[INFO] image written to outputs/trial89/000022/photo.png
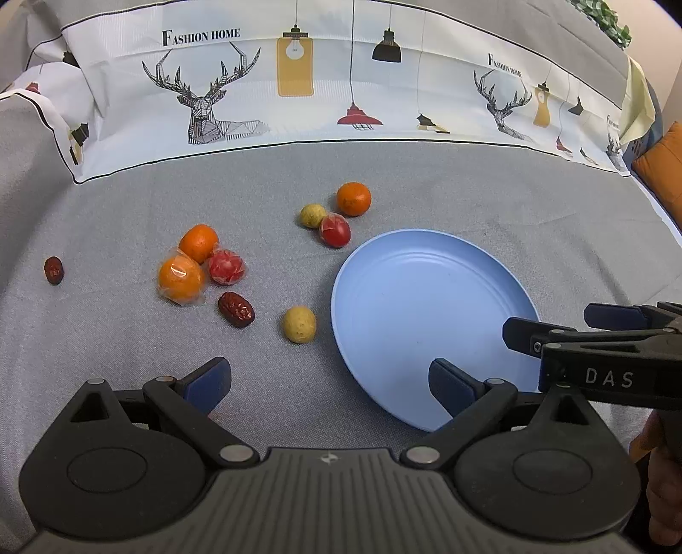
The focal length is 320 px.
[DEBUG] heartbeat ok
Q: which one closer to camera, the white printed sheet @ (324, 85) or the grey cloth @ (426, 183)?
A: The grey cloth
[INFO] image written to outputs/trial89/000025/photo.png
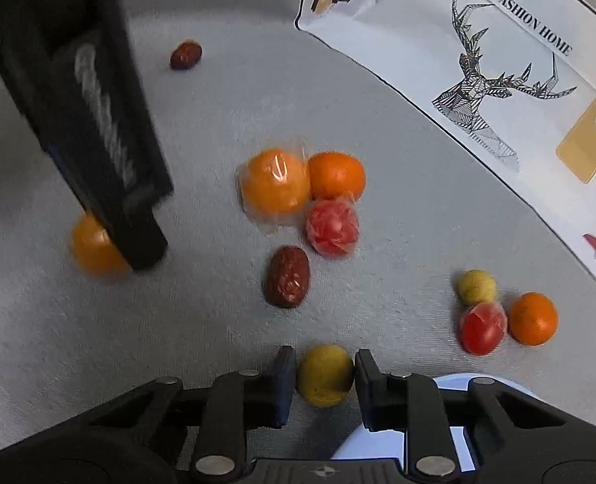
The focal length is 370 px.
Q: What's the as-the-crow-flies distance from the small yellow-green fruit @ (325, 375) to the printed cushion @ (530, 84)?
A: 446 mm
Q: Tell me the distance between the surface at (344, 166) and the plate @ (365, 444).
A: 153 mm
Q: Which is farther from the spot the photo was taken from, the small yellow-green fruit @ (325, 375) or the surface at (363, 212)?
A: The surface at (363, 212)
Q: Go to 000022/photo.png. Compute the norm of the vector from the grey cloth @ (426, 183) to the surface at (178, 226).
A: 314 mm
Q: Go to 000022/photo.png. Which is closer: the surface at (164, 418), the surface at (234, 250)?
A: The surface at (164, 418)
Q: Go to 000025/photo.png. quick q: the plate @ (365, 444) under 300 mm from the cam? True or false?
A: True
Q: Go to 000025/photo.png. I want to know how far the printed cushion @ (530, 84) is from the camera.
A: 374 mm
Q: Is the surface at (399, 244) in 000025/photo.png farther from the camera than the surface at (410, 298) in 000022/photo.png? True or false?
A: False
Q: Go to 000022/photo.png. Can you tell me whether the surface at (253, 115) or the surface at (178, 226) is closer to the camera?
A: The surface at (178, 226)
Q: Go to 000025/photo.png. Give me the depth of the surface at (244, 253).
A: 200 mm
